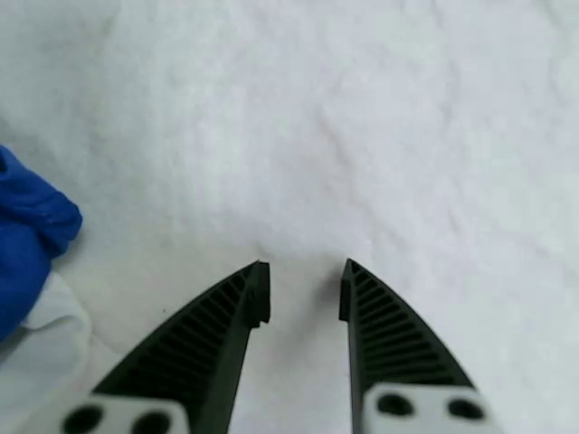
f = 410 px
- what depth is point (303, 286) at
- Estimated at 5.1 in.
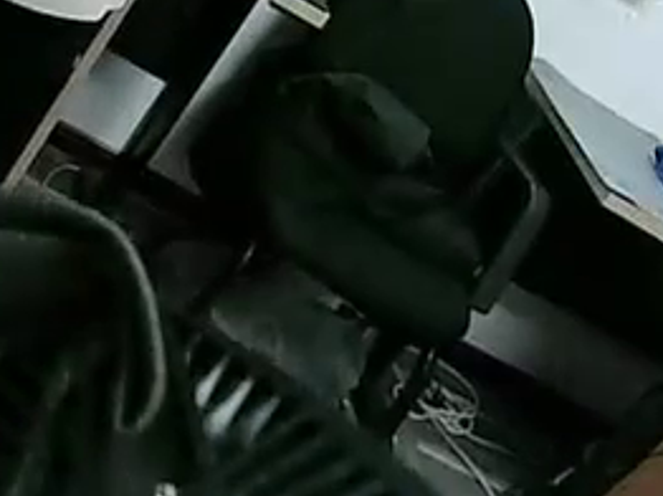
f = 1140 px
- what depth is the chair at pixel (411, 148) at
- Estimated at 77.1 in.
